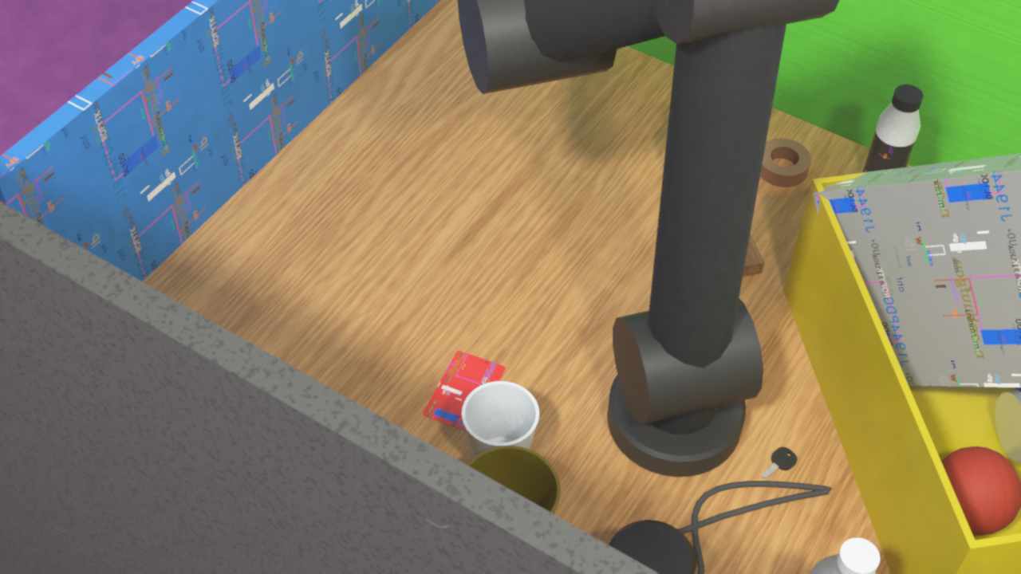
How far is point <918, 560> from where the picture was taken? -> 116 centimetres
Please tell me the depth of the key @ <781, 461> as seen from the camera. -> 130 centimetres
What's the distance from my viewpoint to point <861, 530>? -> 126 centimetres
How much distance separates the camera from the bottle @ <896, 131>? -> 144 centimetres
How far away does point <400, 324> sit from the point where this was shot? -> 140 centimetres
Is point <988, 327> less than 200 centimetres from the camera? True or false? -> True
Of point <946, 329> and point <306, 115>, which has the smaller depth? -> Point <946, 329>
